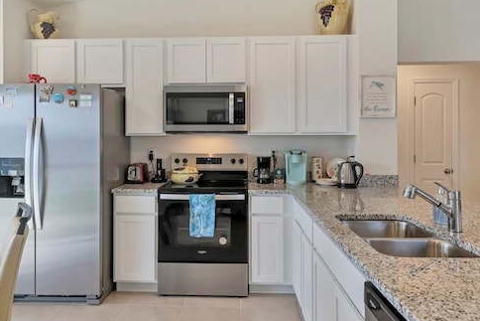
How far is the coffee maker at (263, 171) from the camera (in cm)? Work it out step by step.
Opposite edges: (263, 156), (263, 183)
Physical size: about 26.3 cm
Apparent size = 183 - 156 = 27 px
Focal length: about 340 px
Depth = focal length * physical size / apparent size = 340 * 26.3 / 27 = 331.2 cm
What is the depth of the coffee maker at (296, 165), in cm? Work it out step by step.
Opposite edges: (295, 150), (297, 185)
Physical size: about 32.2 cm
Apparent size = sqrt((297 - 295)^2 + (185 - 150)^2) = 35 px
Depth = focal length * physical size / apparent size = 340 * 32.2 / 35 = 312.8 cm
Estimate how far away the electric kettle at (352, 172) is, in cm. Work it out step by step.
Opposite edges: (350, 156), (350, 188)
Physical size: about 26.8 cm
Apparent size = 188 - 156 = 32 px
Depth = focal length * physical size / apparent size = 340 * 26.8 / 32 = 284.8 cm
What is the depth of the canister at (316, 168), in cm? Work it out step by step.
Opposite edges: (316, 156), (316, 181)
Physical size: about 23.5 cm
Apparent size = 181 - 156 = 25 px
Depth = focal length * physical size / apparent size = 340 * 23.5 / 25 = 319.6 cm
